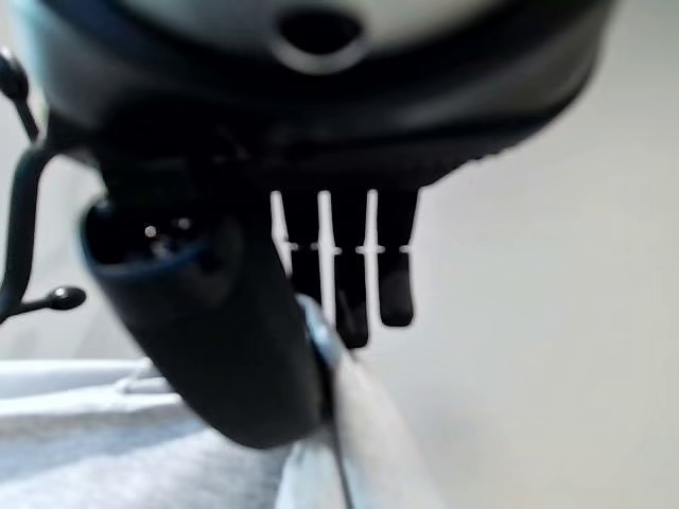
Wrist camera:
Depth estimate for the surface at (249,174), please. A rough figure will do. Spell it out. -> Sixty-three millimetres.
which one is more distant the surface at (168,95) or the surface at (324,319) -> The surface at (324,319).
What distance separates the surface at (457,150) from the camera? A rough figure will do. Spell it out. -> Seventy millimetres.
Can you measure the surface at (457,150) to the surface at (105,288)? A rough figure will do. Spell it out. -> Seventy-eight millimetres.
Is the surface at (345,355) nearer the camera than the surface at (105,288) is? Reply YES or NO. -> NO.
How far is the surface at (334,330) from where the picture was taken? A rough figure will do. Spell it out. -> One hundred eighteen millimetres.
Judging from the image, how far is the surface at (168,95) from the surface at (334,330)? A rough figure will do. Spell it out. -> Eighty-eight millimetres.
dist the surface at (345,355) to the surface at (324,319)? A rough figure will do. Spell it out. -> Fourteen millimetres.
